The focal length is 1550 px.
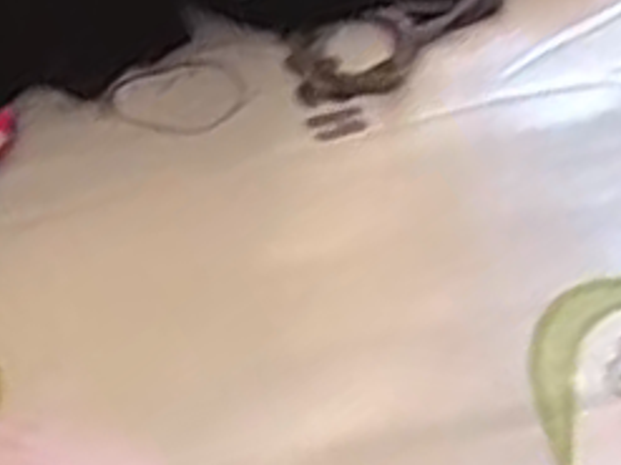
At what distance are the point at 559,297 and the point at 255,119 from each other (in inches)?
10.69

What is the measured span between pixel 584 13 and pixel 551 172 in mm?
194

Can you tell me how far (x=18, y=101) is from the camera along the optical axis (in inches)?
44.65

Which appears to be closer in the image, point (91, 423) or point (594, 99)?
point (91, 423)

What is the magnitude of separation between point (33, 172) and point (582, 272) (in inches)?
15.34

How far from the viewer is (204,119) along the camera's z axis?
1.15 meters

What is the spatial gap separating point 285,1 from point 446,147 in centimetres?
16.9

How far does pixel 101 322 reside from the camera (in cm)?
103.6

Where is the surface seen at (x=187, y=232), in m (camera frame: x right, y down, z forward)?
(-0.086, 0.000, 1.086)

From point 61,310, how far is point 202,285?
0.10 meters

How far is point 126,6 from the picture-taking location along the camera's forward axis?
3.821 feet

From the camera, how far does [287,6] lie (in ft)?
3.85

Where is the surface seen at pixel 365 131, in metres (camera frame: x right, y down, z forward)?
(0.040, -0.073, 1.139)

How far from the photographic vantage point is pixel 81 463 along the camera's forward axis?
96.2 cm

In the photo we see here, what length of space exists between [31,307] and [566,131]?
0.40 meters

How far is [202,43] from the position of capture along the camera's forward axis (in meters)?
1.18

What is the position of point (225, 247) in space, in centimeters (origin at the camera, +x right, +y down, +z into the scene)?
(-5.9, 1.0, 107.7)

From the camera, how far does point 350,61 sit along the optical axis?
1.17m

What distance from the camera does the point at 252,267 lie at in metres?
1.07

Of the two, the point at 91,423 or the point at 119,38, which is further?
the point at 119,38
